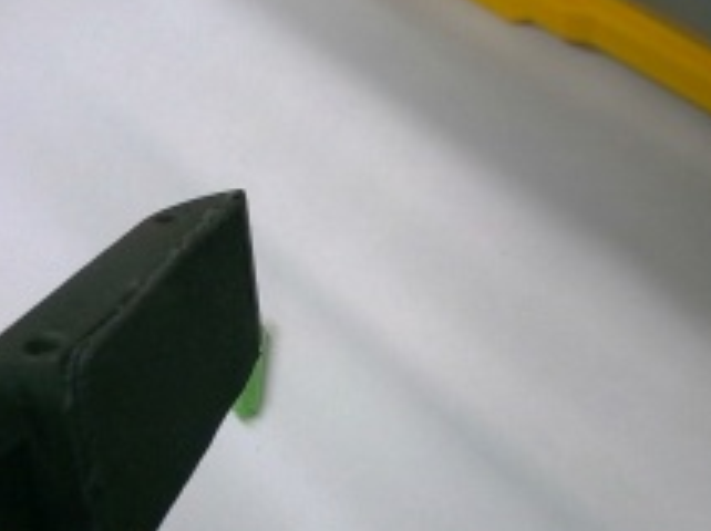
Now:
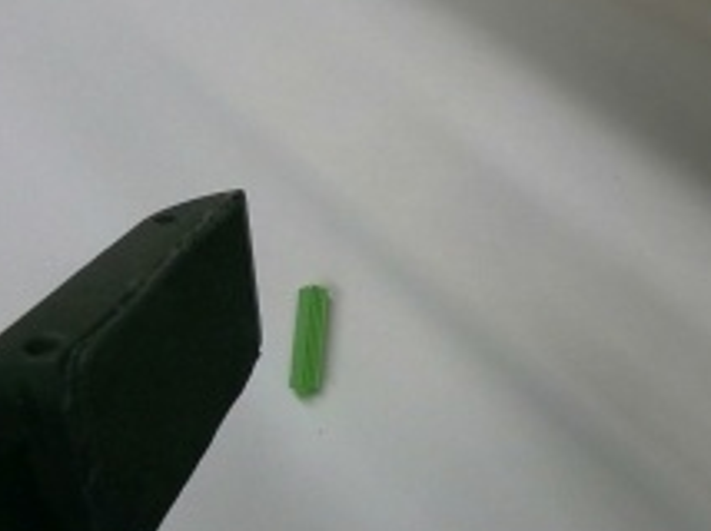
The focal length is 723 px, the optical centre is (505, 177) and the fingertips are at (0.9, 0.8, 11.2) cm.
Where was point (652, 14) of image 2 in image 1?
[549, 89]
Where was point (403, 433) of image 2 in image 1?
[330, 447]
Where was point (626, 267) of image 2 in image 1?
[522, 305]
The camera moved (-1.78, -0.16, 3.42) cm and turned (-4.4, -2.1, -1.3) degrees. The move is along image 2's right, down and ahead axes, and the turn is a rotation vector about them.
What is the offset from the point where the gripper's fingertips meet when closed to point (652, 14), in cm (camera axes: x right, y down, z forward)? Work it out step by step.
Match in image 1: (549, 89)
Lens distortion: small
Corrected for the turn = (549, 89) rotated by (4.4, 2.1, 1.3) degrees = (579, 33)
Parallax in x = 579 - 652 = -73 px
Pixels from centre = 579 - 505 = 74 px
Depth = (focal length * move right - pixels from centre * move ahead) / parallax = (723 * (-1.78) - 74 * 3.42) / (-73) = (-1286.94 - 253.08) / (-73) = -1540.02 / (-73) = 21.1 cm
Right of the camera = (x - centre x) * depth / focal length = (652 - 505) * 21.1 / 723 = 4.3 cm
Down from the camera = (y - centre y) * depth / focal length = (14 - 177) * 21.1 / 723 = -4.8 cm
From the fingertips = (right, down, depth) - fingertips = (4.3, -4.8, 21.1) - (0.9, 0.8, 11.2) = (3.4, -5.6, 9.9) cm
Between the fingers? no
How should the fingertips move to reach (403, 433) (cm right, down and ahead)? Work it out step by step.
Match in image 1: (330, 447)
Lens distortion: small
Corrected for the turn = (330, 447) rotated by (4.4, 2.1, 1.3) degrees = (357, 380)
Parallax in y = 380 - 433 = -53 px
Pixels from centre = 380 - 177 = 203 px
Depth = (focal length * move down - pixels from centre * move ahead) / parallax = (723 * (-0.16) - 203 * 3.42) / (-53) = (-115.68 - 694.26) / (-53) = -809.94 / (-53) = 15.3 cm
Right of the camera = (x - centre x) * depth / focal length = (403 - 505) * 15.3 / 723 = -2.2 cm
Down from the camera = (y - centre y) * depth / focal length = (433 - 177) * 15.3 / 723 = 5.4 cm
From the fingertips = (right, down, depth) - fingertips = (-2.2, 5.4, 15.3) - (0.9, 0.8, 11.2) = (-3.1, 4.6, 4.1) cm
Between the fingers? no
